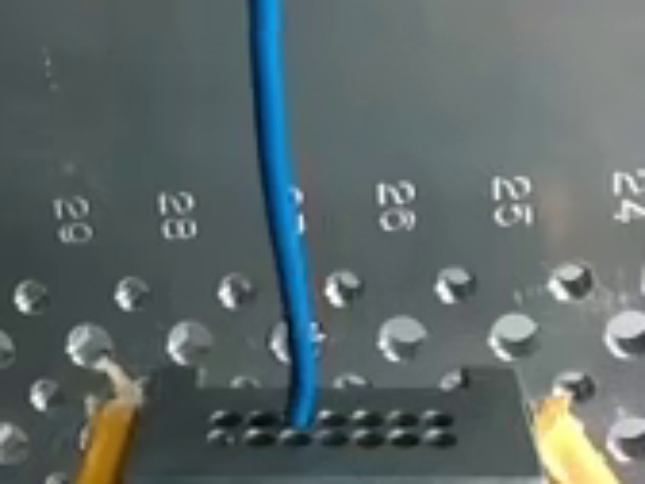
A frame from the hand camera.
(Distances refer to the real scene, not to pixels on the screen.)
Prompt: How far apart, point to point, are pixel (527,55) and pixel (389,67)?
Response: 23 millimeters

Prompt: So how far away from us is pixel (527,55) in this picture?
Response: 194 millimeters

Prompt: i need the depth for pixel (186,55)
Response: 202 millimeters

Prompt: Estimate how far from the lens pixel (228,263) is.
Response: 211 millimeters

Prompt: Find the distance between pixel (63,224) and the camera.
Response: 214 millimeters

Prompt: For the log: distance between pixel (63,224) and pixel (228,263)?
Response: 32 millimeters

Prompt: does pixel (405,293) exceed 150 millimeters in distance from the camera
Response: Yes

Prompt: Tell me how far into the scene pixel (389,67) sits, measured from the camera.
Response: 197 millimeters

